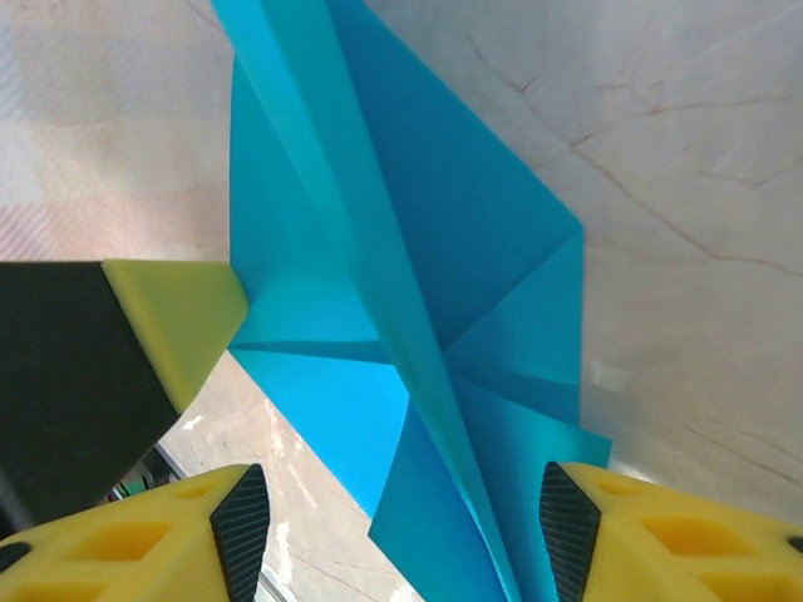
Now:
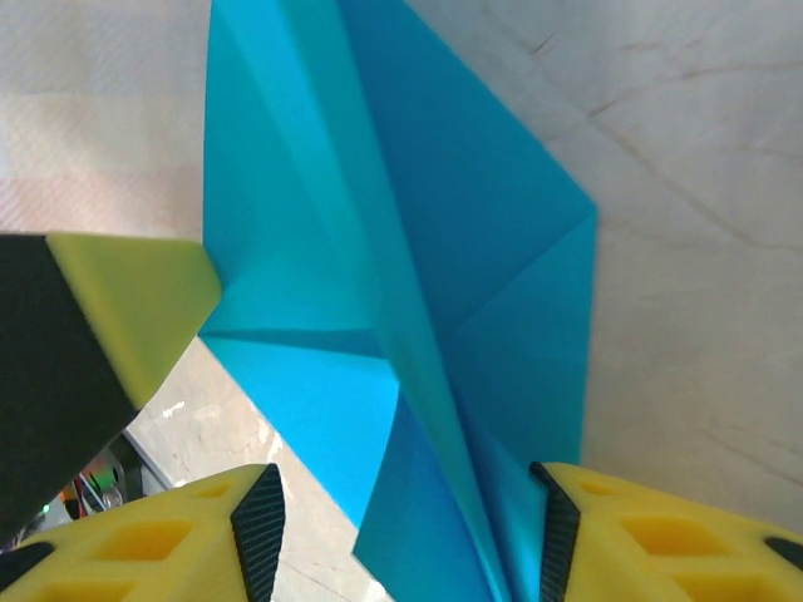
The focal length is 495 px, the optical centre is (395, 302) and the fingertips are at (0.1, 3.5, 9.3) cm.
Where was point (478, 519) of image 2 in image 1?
[484, 512]
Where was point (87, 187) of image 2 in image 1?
[118, 211]
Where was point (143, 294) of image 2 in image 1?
[178, 312]
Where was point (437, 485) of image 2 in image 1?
[445, 481]
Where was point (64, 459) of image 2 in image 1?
[117, 458]
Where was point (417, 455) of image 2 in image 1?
[426, 453]
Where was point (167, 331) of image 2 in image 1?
[202, 343]
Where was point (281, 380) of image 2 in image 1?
[302, 388]
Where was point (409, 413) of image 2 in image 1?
[418, 414]
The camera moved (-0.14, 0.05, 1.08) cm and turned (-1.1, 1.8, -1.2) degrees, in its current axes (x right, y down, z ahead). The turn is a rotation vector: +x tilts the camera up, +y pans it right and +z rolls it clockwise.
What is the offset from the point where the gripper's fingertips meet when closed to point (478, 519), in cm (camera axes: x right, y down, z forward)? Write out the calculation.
Same point in image 1: (484, 512)
Lens distortion: small
Corrected for the turn = (484, 512) rotated by (1.1, -1.8, 1.2) degrees = (463, 501)
Shift in y = 501 − 519 = -18 px
Pixels from centre = 501 − 302 = 199 px
Depth = (focal length × move down − pixels from centre × move ahead) / shift = (495 × 0.05 − 199 × 1.08) / (-18) = (24.75 − 214.92) / (-18) = -190.17 / (-18) = 10.6 cm
Right of the camera = (x − centre x) × depth / focal length = (478 − 395) × 10.6 / 495 = 1.8 cm
Down from the camera = (y − centre y) × depth / focal length = (519 − 302) × 10.6 / 495 = 4.6 cm
From the fingertips = (right, down, depth) − fingertips = (1.8, 4.6, 10.6) − (0.1, 3.5, 9.3) = (1.7, 1.1, 1.3) cm
If I closed now, would that point be between the fingertips? maybe
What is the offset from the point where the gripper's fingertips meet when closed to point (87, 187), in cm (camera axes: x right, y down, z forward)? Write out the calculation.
Same point in image 1: (118, 211)
Lens distortion: small, but there's too little parallax to triangulate reliably
Depth by eye ≈ 21.8 cm
Right of the camera ≈ -13.8 cm
Down from the camera ≈ -5.2 cm
From the fingertips = (right, down, depth) − fingertips = (-13.8, -5.2, 21.8) − (0.1, 3.5, 9.3) = (-13.9, -8.7, 12.5) cm
If I closed now, would that point be between the fingertips? no
